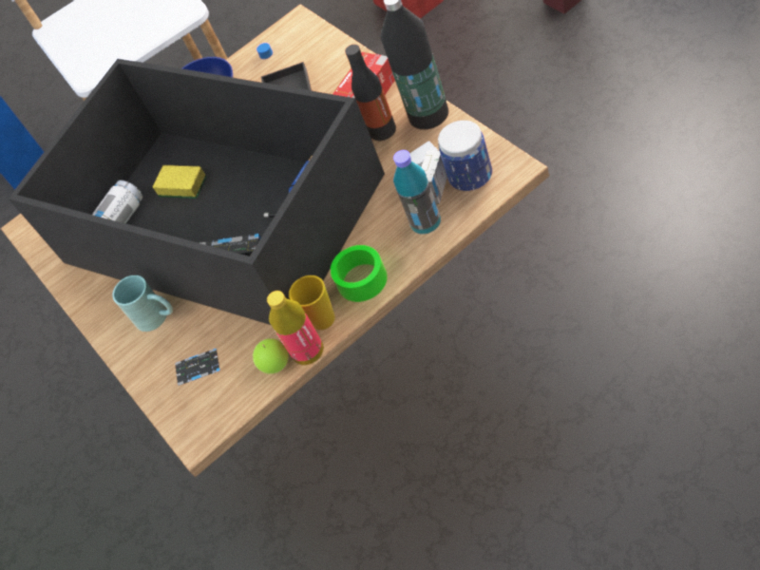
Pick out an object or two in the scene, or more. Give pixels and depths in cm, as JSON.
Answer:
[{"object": "bottle", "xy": [294, 329], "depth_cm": 177.1}, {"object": "box", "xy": [435, 173], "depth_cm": 196.0}]

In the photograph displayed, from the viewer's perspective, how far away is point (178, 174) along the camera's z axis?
2.19 meters

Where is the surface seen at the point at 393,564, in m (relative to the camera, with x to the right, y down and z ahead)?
(0.031, 0.625, 2.264)

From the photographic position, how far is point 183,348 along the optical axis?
6.429 feet

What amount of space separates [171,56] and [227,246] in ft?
5.68

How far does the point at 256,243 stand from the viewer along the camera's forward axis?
79.18 inches

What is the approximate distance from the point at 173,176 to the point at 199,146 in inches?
4.75

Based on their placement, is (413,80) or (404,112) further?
(404,112)

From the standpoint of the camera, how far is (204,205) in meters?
2.16

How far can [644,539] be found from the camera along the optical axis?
7.052 ft

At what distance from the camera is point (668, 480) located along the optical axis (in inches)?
86.97

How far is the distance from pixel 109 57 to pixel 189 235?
971mm

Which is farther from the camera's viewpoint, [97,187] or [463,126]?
[97,187]

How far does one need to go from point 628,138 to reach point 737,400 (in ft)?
2.79

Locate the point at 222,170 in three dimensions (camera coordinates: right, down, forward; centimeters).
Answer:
(-34.3, -25.0, 221.2)

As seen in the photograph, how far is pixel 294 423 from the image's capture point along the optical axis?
8.352ft

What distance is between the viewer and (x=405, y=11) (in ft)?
6.31
